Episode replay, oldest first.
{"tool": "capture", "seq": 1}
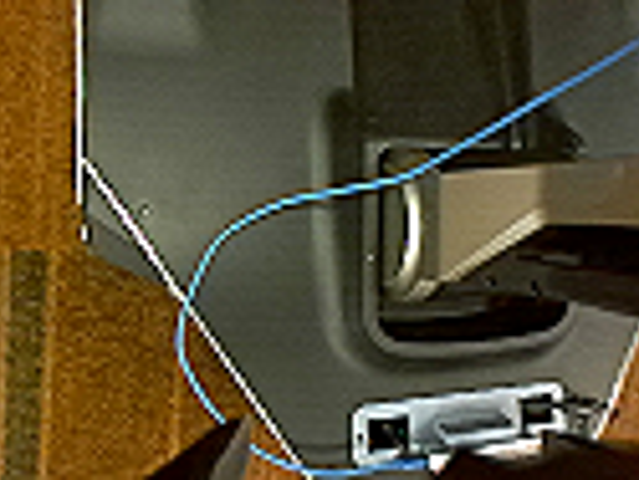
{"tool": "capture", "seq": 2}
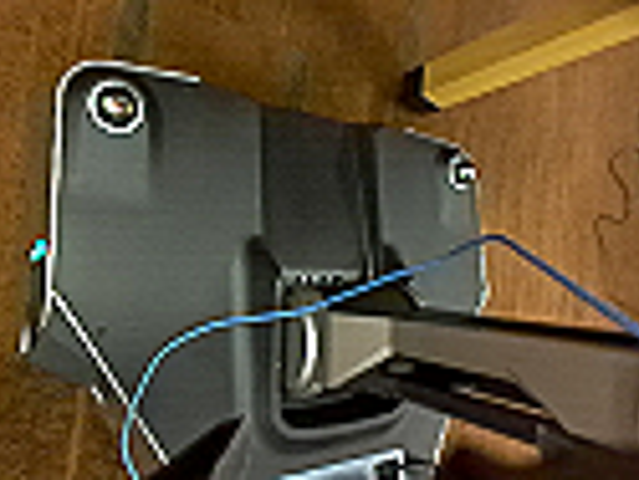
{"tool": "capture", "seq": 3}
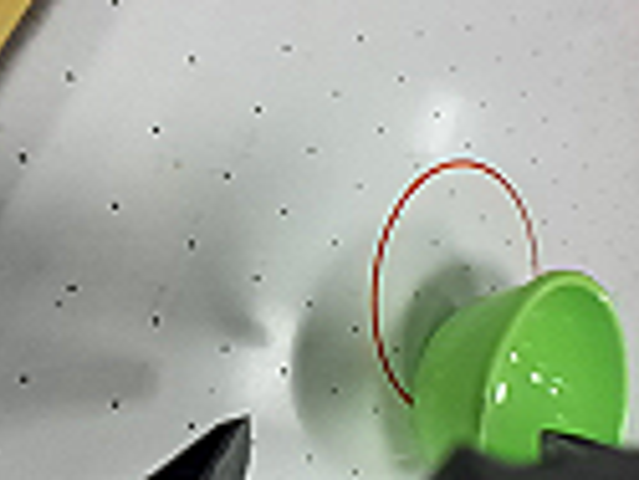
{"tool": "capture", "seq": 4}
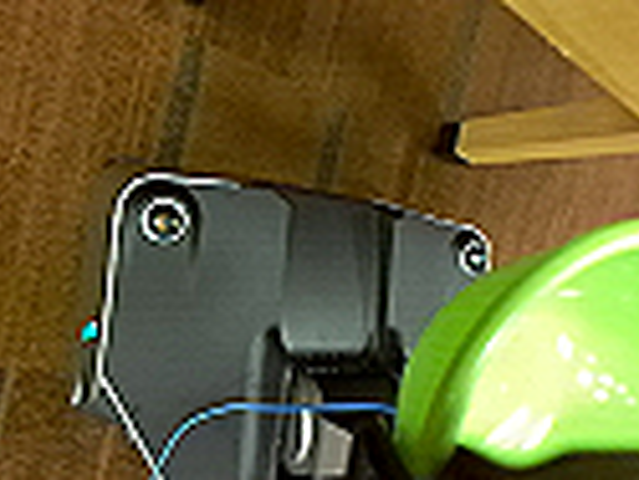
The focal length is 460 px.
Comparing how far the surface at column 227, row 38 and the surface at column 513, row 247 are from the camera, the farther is the surface at column 513, row 247.
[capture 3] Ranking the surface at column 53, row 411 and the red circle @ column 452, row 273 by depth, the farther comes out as the red circle @ column 452, row 273.
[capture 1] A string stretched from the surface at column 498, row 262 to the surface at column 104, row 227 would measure 30.7 centimeters.
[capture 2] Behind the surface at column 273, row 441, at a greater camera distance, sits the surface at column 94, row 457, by 18.9 centimeters.
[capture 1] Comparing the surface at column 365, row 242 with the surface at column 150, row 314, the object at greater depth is the surface at column 150, row 314.
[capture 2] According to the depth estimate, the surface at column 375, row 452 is 61.7 centimeters from the camera.
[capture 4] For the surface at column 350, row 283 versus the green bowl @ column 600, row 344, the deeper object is the surface at column 350, row 283.
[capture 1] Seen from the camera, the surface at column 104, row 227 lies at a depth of 38.5 centimeters.
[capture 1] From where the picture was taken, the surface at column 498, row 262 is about 29.3 centimeters away.
